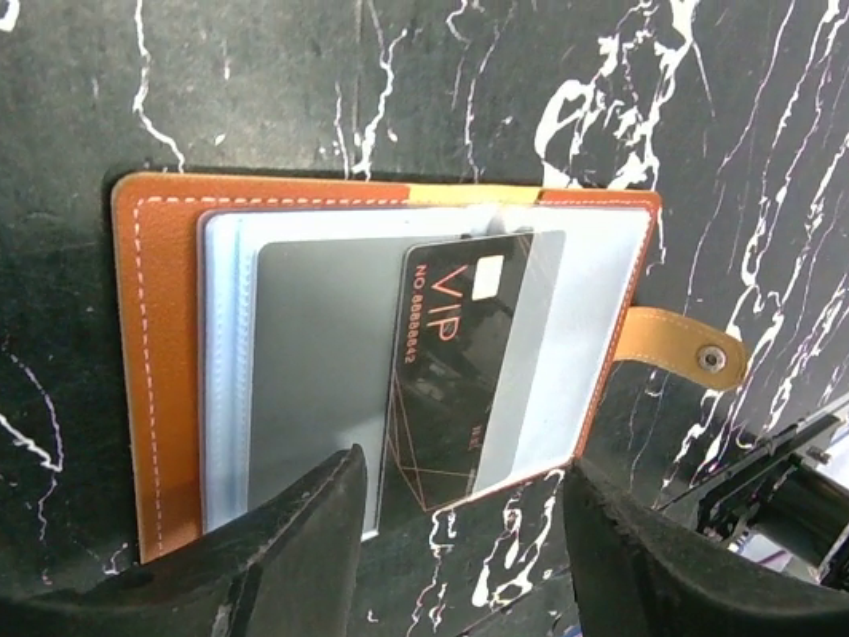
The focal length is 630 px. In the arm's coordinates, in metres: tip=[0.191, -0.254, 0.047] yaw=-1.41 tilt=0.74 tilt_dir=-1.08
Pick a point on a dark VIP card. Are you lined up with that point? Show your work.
Dark VIP card: pixel (460, 286)
Going straight down, the gripper lands at: (405, 420)
Gap right in the image ≈ 0.019 m
Gap up in the image ≈ 0.032 m
Image right, in the arm's axes = (cos(yaw), sin(yaw)) = (cos(-1.41), sin(-1.41)) = (0.160, -0.987)
Image up, in the arm's axes = (-sin(yaw), cos(yaw)) = (0.987, 0.160)
Move = gap right * image right + gap up * image up = 0.019 * (0.160, -0.987) + 0.032 * (0.987, 0.160) = (0.035, -0.014) m
New position = tip + move = (0.191, -0.254) + (0.035, -0.014) = (0.226, -0.268) m
Distance to move = sqrt(0.035^2 + (-0.014)^2) = 0.038 m
Lined up (within 0.02 m)? 0.038 >= 0.02, so no
